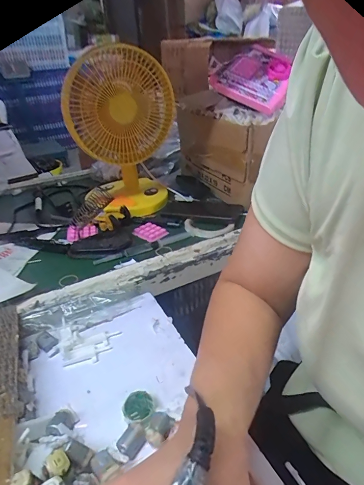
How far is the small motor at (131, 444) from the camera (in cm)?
32.3
